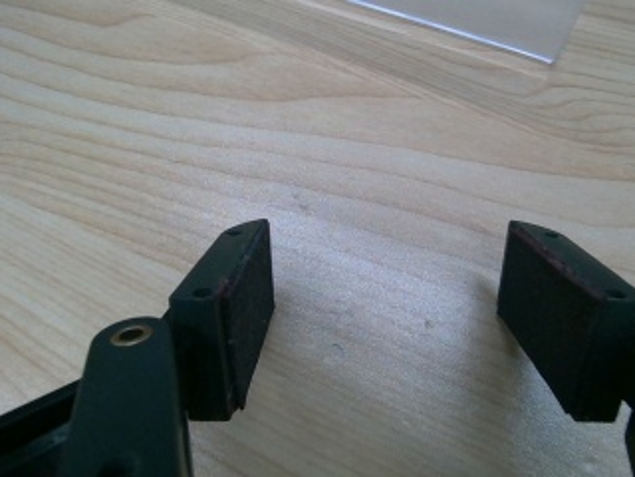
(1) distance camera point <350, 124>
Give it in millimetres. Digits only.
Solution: 140
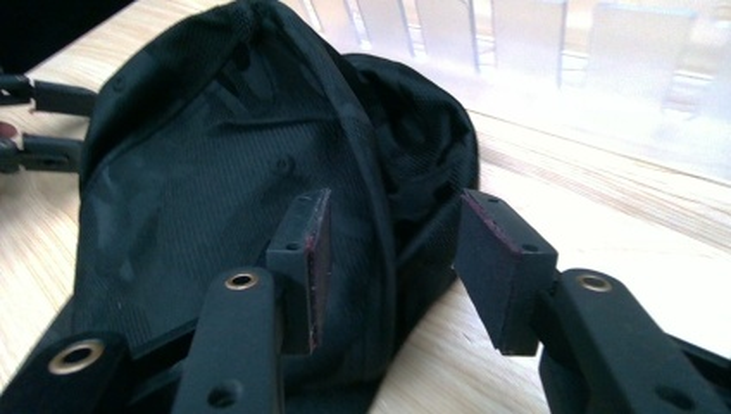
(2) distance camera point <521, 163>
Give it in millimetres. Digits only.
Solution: 181
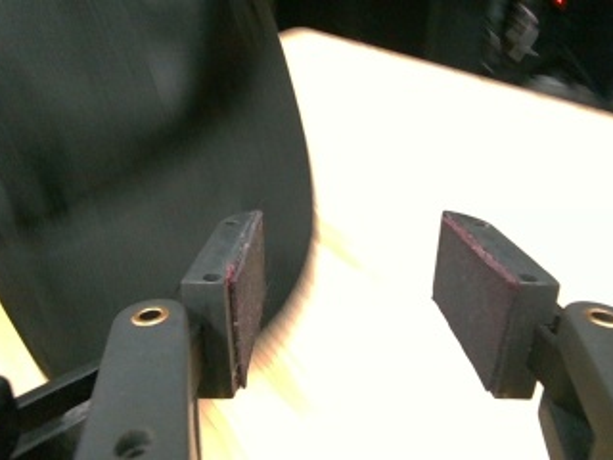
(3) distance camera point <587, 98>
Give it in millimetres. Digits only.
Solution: 2317
